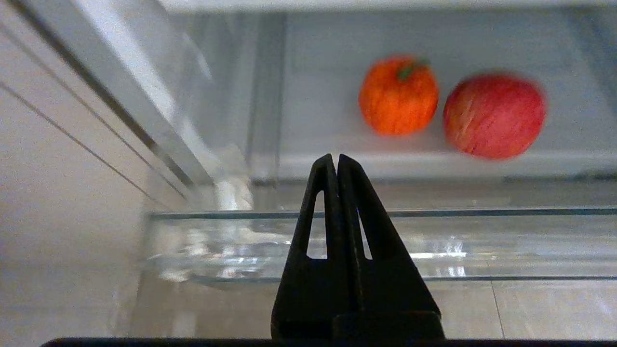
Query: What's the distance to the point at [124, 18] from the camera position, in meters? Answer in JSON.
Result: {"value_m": 0.198}
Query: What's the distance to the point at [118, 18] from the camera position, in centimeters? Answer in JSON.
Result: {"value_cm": 19.5}
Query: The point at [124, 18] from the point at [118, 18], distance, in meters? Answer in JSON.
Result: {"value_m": 0.003}
